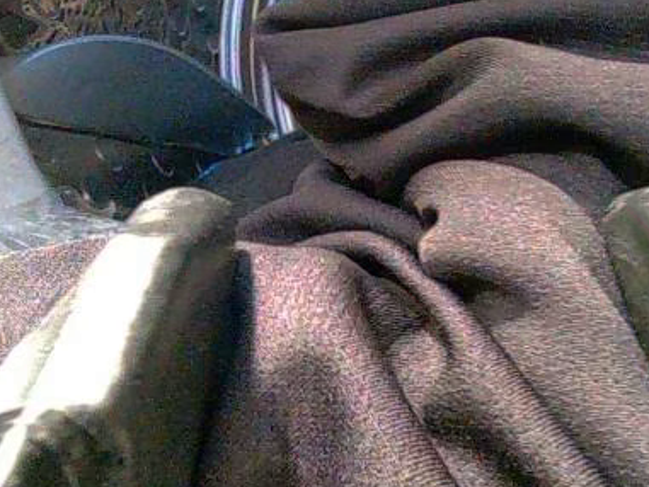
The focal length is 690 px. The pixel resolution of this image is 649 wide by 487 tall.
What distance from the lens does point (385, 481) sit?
0.08m

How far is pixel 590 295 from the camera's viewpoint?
0.08m

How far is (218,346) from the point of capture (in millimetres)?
84

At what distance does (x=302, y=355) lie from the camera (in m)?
0.08

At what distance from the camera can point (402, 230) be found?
4.27 inches

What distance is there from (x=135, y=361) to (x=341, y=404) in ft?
0.09

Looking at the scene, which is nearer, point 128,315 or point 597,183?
point 128,315

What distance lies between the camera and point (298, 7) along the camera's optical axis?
4.98 inches

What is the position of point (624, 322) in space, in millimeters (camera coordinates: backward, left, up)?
(-85, -37, -10)

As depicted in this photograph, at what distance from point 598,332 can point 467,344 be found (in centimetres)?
1.5

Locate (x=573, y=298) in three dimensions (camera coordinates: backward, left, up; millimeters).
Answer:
(-84, -30, -7)

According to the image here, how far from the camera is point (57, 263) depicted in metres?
0.10

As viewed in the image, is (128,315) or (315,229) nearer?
(128,315)

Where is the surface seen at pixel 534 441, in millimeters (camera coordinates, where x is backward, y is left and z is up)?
(-77, -23, -22)

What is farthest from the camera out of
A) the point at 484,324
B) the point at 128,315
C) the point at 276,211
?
the point at 276,211

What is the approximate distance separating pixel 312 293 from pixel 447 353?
0.02 m

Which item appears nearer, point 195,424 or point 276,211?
point 195,424

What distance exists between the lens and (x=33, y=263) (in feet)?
0.32

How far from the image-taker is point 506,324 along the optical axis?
0.09 meters

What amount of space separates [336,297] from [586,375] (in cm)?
3.1

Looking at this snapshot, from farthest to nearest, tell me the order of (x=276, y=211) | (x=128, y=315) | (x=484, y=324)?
(x=276, y=211)
(x=484, y=324)
(x=128, y=315)
